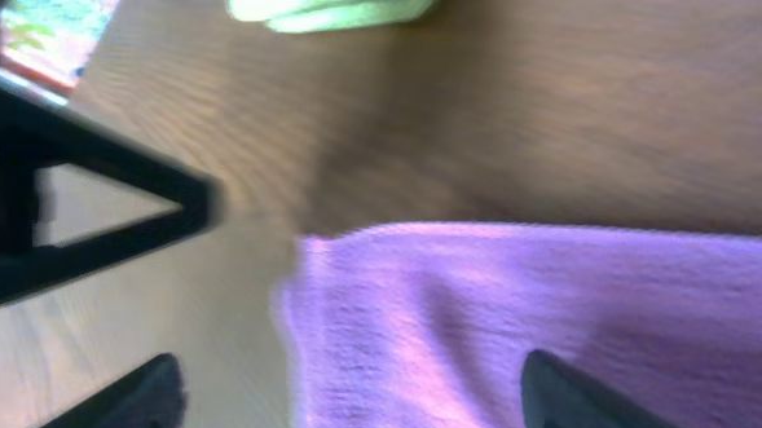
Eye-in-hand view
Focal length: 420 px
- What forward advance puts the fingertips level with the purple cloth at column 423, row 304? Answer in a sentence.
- Moving straight along its axis, the tool tip reaches the level of the purple cloth at column 423, row 304 after 2.8 inches.
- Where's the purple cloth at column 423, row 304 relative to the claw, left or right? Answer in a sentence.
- Measured against the claw, the purple cloth at column 423, row 304 lies right.
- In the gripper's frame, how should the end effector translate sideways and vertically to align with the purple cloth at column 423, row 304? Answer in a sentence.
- The in-plane displacement from the gripper axis to the purple cloth at column 423, row 304 amounts to 1.3 inches to the right and 1.0 inches down.
